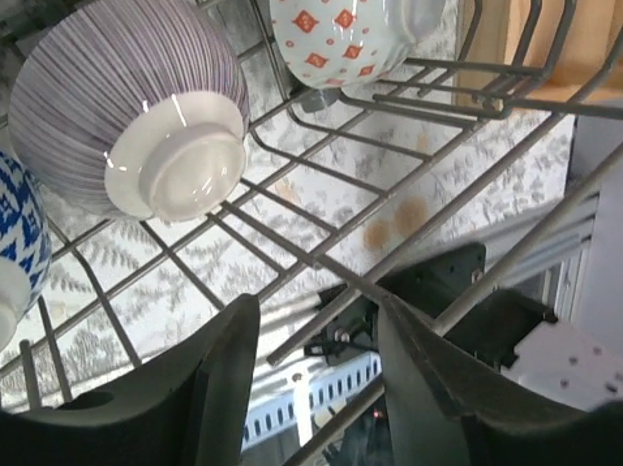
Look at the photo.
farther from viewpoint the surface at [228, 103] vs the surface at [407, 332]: The surface at [228, 103]
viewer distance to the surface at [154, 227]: 34.4 cm
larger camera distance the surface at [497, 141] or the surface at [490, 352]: The surface at [497, 141]
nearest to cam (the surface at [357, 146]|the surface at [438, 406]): The surface at [438, 406]
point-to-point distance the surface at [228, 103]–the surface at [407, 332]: 12.4 cm
